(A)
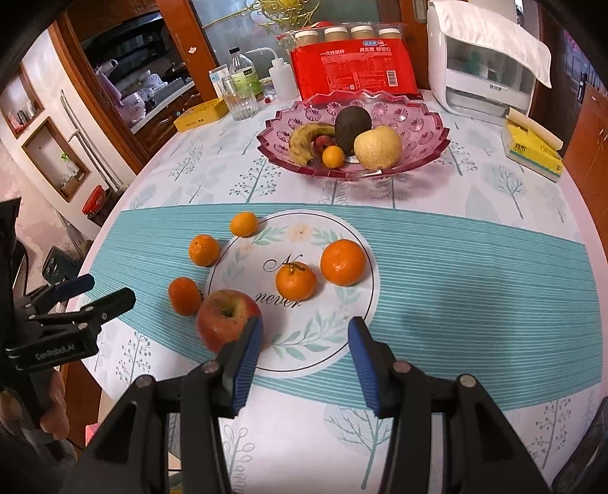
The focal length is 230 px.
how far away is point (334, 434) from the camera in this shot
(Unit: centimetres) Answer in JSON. {"answer_cm": 16.7}
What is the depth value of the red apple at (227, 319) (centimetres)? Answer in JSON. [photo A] {"answer_cm": 18.9}
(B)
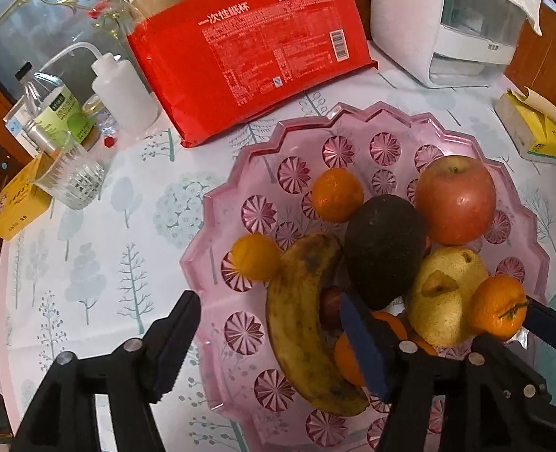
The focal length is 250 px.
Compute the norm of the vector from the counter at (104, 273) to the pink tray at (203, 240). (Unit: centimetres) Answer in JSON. {"answer_cm": 16.4}
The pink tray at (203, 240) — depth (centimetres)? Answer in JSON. {"answer_cm": 15.7}
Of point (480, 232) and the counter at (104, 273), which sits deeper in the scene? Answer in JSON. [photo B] {"answer": "counter at (104, 273)"}
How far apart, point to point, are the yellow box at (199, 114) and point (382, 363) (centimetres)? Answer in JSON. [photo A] {"answer_cm": 76.7}
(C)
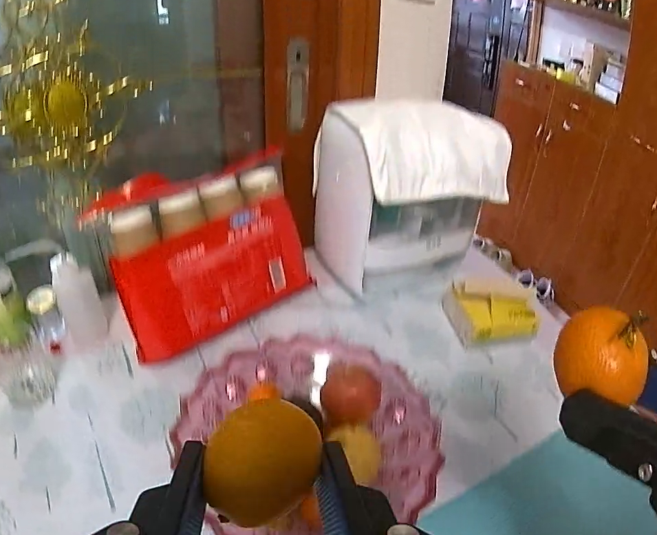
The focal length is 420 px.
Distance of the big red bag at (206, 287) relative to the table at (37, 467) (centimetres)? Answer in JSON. {"answer_cm": 31.8}
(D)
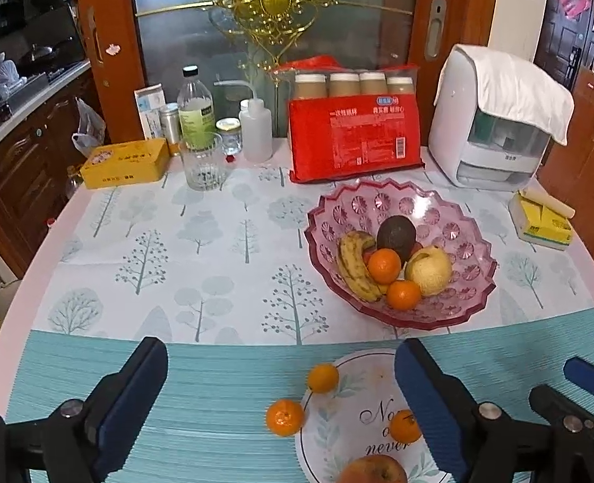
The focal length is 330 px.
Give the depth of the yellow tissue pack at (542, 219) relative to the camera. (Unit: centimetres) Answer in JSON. {"answer_cm": 51.1}
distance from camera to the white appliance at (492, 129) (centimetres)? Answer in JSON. {"answer_cm": 54.0}
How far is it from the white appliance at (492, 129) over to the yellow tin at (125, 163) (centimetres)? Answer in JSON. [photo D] {"answer_cm": 74.0}
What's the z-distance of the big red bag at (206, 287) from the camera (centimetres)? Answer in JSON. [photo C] {"answer_cm": 53.6}
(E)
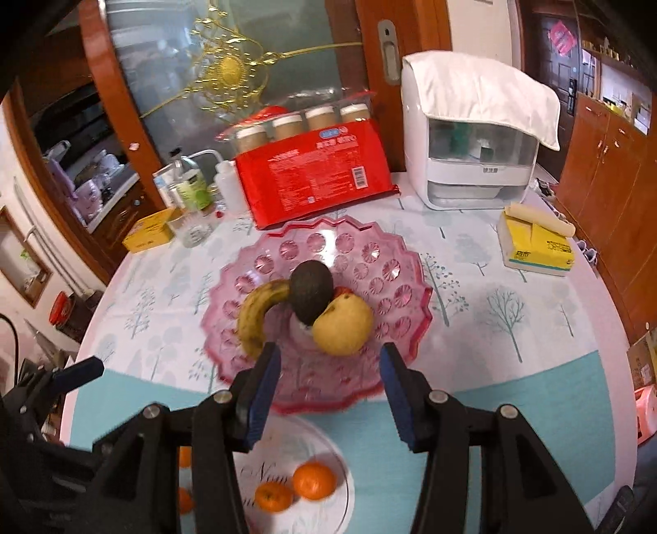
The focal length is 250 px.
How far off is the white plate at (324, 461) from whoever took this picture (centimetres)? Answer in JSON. {"answer_cm": 22.6}
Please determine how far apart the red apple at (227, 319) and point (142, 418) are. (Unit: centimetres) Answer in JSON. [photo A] {"answer_cm": 14.5}
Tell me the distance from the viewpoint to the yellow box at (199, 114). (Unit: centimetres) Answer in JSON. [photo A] {"answer_cm": 55.3}
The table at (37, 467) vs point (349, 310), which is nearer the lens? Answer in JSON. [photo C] {"answer": "table at (37, 467)"}
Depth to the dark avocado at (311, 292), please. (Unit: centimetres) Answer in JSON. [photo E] {"answer_cm": 30.0}
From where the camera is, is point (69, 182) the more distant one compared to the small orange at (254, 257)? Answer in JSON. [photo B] {"answer": true}
